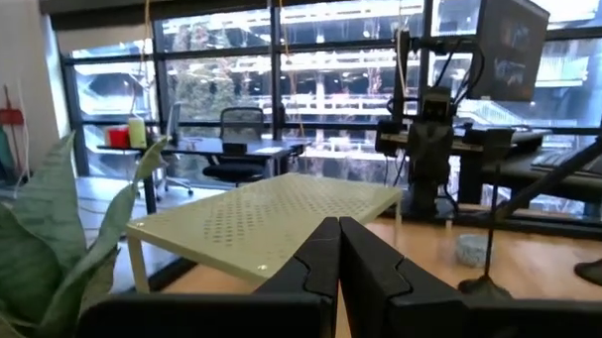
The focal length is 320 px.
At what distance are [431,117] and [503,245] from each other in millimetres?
285

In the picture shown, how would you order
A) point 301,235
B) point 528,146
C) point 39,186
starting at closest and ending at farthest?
point 39,186 → point 301,235 → point 528,146

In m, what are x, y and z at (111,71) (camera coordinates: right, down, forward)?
(-2.400, -1.231, 4.093)

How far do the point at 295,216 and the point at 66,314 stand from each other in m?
0.231

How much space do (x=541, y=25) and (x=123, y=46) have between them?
13.928 ft

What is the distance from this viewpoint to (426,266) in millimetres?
532

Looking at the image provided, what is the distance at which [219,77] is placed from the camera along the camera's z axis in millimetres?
3724

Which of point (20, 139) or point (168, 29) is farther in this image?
point (20, 139)

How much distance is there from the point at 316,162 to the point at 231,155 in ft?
5.356

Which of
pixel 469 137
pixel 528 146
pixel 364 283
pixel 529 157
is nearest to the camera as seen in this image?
pixel 364 283

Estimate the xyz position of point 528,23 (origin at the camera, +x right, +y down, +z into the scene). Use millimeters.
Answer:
(844, -542, 1175)

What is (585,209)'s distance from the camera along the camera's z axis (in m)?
0.767

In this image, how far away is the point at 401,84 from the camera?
1.316 m

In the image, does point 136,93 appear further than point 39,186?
Yes

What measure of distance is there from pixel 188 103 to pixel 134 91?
786mm

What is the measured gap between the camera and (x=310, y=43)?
133.31 inches

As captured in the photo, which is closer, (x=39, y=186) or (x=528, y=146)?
(x=39, y=186)

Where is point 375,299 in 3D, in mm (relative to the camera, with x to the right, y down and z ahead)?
(15, 26, 64)

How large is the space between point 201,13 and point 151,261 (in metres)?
3.673

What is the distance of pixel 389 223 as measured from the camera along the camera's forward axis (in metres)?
0.722

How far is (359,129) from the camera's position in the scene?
3408 mm

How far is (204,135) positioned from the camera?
390.7 cm

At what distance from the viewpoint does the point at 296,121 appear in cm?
359.8
